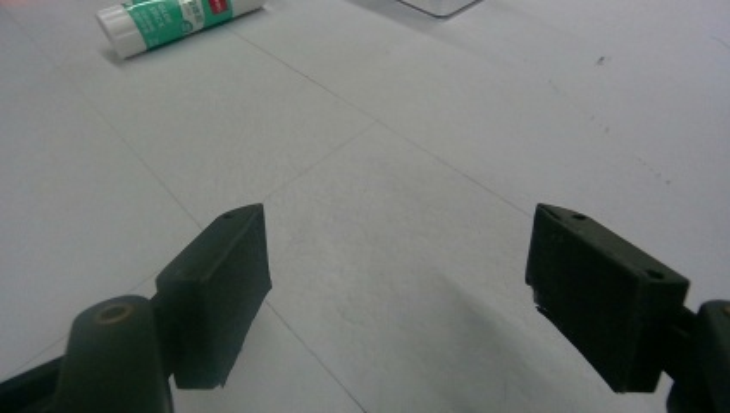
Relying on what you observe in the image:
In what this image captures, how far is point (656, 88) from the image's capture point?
0.644ft

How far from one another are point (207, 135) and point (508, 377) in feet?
0.524

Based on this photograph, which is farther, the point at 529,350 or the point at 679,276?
the point at 529,350

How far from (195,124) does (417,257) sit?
12.6cm

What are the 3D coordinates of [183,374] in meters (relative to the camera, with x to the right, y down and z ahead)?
(-0.033, 0.031, 0.068)

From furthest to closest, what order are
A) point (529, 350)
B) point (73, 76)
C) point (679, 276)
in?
point (73, 76), point (529, 350), point (679, 276)

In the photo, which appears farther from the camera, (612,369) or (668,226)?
(668,226)

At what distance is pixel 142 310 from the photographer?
6.3 cm

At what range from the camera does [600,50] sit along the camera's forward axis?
0.218m

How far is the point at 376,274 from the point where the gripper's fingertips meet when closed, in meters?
0.027

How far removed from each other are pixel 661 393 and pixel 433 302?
0.062 metres

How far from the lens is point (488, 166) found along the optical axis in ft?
0.537

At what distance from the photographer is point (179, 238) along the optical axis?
143 millimetres

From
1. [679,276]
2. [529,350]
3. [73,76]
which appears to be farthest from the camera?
[73,76]

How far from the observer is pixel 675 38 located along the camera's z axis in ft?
0.738

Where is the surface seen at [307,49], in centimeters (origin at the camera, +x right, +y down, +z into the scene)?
(-3.4, -9.3, 22.1)

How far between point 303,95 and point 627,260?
16.4 centimetres

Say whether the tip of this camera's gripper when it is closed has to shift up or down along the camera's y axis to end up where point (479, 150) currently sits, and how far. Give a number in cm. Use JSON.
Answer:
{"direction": "up", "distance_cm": 3.2}

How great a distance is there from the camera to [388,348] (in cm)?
11.7

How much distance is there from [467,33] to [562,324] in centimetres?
19.8

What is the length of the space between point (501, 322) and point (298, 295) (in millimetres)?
68

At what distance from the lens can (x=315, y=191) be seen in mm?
156

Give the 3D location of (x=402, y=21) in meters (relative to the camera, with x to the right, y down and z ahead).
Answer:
(0.024, -0.118, 0.239)

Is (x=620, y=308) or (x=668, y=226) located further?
(x=668, y=226)

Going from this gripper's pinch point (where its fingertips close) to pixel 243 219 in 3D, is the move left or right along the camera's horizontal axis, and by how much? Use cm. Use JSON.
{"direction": "left", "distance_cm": 3.7}

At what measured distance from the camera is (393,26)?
23.5 cm

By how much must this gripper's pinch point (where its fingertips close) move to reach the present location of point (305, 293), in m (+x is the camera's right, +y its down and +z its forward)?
(-0.029, 0.024, 0.016)
